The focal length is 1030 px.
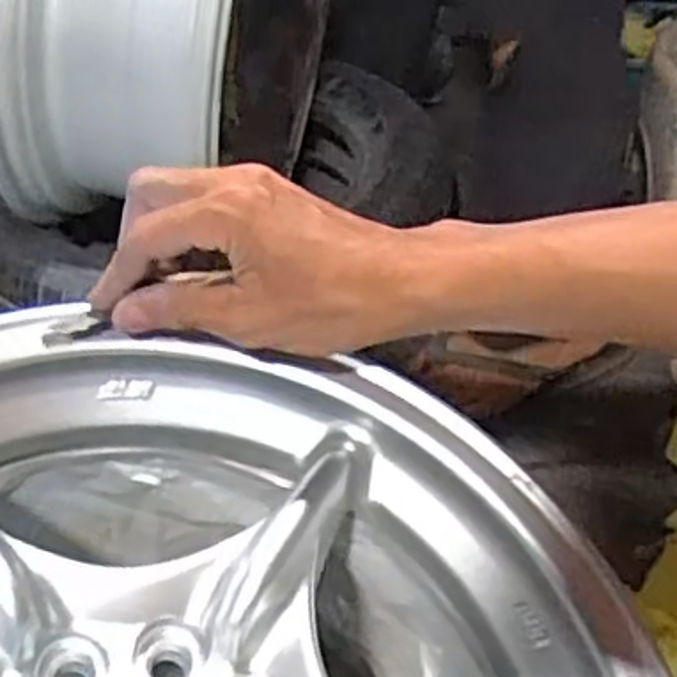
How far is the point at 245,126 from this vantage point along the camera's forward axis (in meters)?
1.10

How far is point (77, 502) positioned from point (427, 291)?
8.92 inches

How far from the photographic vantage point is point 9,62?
84.1 centimetres

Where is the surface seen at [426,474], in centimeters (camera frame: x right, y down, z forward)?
(4.0, 6.2, 48.9)

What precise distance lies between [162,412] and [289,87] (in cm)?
69.9

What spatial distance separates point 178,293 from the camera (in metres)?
0.46

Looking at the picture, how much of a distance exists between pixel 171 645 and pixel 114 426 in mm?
118

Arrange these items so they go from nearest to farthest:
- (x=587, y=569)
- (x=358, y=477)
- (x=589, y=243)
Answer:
(x=589, y=243) → (x=587, y=569) → (x=358, y=477)

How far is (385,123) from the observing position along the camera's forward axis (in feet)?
3.60

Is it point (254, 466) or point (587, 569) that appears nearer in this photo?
point (587, 569)

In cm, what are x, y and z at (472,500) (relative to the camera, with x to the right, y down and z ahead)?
(6.0, 7.2, 48.2)

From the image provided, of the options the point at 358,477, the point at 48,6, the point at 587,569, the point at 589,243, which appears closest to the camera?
the point at 589,243

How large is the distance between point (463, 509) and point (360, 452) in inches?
2.09

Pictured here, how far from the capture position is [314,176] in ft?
4.08

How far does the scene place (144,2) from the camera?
31.77 inches

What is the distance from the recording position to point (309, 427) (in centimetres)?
49.9

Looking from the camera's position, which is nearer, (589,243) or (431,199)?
(589,243)

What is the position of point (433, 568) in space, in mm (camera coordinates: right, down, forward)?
(43, 105, 493)

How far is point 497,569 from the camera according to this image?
474 mm

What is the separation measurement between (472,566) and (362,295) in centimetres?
13.9

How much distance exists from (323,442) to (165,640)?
0.393ft

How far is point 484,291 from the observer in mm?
419

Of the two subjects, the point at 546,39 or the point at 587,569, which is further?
the point at 546,39
